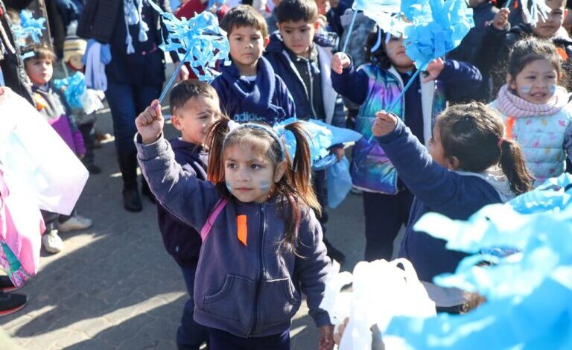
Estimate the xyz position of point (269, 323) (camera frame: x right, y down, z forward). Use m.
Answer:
(-0.06, 0.55, 2.34)

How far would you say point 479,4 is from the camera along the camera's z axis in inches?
177

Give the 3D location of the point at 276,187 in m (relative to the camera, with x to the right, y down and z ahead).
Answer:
(-0.04, 0.05, 2.38)

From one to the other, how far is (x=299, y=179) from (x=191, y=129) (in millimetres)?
676

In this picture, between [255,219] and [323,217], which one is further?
[323,217]

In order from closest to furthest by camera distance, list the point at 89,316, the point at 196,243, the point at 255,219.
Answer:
1. the point at 255,219
2. the point at 196,243
3. the point at 89,316

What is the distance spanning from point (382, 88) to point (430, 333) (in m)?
2.46

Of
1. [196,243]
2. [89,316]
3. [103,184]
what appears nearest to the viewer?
[196,243]

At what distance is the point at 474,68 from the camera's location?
3.48 meters

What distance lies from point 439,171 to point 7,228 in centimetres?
178

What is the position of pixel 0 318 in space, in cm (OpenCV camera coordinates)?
(-162, 81, 357)

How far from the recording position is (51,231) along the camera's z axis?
4293mm

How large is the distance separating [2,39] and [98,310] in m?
1.63

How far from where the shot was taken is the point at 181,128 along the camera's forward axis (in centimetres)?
291

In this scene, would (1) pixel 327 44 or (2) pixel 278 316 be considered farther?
(1) pixel 327 44

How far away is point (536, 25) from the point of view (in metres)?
4.15

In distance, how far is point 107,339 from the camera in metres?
3.40

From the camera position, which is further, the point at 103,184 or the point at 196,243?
the point at 103,184

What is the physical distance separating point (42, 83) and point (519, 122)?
316cm

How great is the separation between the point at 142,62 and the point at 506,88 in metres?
2.56

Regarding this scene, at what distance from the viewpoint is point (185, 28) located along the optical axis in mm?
2713

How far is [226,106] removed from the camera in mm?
3379

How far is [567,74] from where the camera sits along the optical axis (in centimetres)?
370
